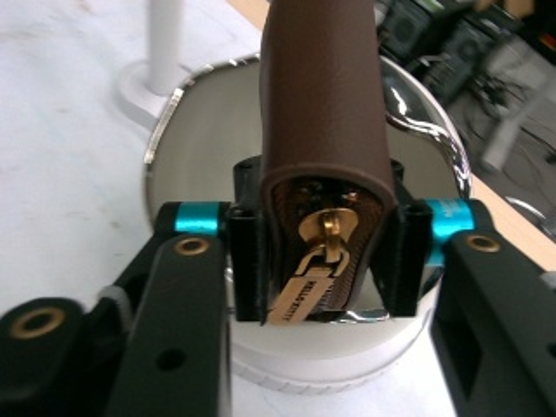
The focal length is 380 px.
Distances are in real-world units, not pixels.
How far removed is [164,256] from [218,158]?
114 mm

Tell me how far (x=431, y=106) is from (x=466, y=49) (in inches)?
59.74

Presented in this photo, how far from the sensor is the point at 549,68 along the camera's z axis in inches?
82.63

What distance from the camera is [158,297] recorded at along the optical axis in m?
0.06

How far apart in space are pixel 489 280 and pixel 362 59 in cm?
6.1

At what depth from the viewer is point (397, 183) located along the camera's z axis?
0.10 metres

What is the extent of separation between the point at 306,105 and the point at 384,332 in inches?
5.92

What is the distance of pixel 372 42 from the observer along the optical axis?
0.10m

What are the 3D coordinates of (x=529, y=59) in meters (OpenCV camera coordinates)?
(1.414, -0.837, 2.080)

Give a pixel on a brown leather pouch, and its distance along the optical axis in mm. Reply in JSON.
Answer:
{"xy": [325, 96], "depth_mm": 90}

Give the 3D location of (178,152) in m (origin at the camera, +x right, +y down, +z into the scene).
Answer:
(-0.043, -0.025, 0.165)

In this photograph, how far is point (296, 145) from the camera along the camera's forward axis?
0.09m

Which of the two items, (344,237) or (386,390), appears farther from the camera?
(386,390)

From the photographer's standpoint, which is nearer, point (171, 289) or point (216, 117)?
point (171, 289)

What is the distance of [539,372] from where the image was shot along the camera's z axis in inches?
1.90

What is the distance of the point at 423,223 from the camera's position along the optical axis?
0.08 meters

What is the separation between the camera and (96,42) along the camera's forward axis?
289 mm

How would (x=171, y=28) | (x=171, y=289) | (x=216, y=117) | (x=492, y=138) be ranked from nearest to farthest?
(x=171, y=289) → (x=216, y=117) → (x=171, y=28) → (x=492, y=138)
